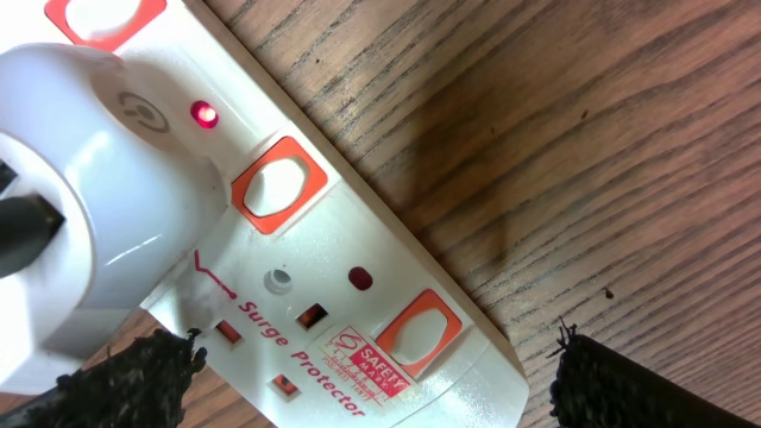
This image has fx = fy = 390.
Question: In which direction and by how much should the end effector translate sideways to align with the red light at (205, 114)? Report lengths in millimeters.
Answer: 40 mm to the left to line up with the red light at (205, 114).

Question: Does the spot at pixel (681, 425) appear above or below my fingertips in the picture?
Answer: The spot at pixel (681, 425) appears below the fingertips in the picture.

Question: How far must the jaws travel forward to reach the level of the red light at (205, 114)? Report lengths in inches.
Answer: The red light at (205, 114): 0.8 in.

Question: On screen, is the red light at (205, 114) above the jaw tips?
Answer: Yes.

